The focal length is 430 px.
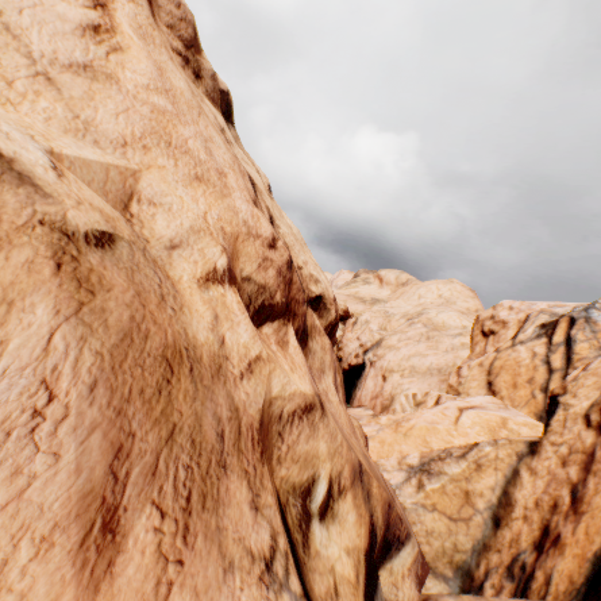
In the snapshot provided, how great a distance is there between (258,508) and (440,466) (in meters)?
15.4

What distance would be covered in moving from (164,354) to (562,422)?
16.2 m

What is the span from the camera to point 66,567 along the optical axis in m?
2.25

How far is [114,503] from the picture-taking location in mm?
2521

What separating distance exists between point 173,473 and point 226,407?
0.85 m

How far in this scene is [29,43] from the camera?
371 cm

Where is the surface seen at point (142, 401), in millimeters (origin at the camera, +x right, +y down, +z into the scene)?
(-1023, 635, 2854)

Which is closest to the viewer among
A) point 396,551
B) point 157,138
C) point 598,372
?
point 157,138

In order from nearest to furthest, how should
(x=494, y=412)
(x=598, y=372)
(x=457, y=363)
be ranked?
(x=598, y=372)
(x=494, y=412)
(x=457, y=363)

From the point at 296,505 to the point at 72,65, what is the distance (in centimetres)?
503

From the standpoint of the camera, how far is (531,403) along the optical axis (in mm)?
23481

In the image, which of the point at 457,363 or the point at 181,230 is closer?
the point at 181,230

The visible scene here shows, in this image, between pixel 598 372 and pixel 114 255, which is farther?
pixel 598 372

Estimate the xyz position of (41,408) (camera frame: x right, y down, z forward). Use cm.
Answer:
(-130, 53, 221)

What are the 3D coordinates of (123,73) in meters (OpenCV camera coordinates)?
(-2.02, -2.59, 4.59)

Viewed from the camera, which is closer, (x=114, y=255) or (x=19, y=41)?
(x=114, y=255)

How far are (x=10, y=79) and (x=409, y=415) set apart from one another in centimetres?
2537

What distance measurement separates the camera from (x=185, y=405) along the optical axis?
3.28m

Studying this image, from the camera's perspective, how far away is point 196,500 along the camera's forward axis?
310cm

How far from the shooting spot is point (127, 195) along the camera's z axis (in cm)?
404

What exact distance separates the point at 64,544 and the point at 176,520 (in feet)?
2.47

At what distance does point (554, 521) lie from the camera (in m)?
12.9

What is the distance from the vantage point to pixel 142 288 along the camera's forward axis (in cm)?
329
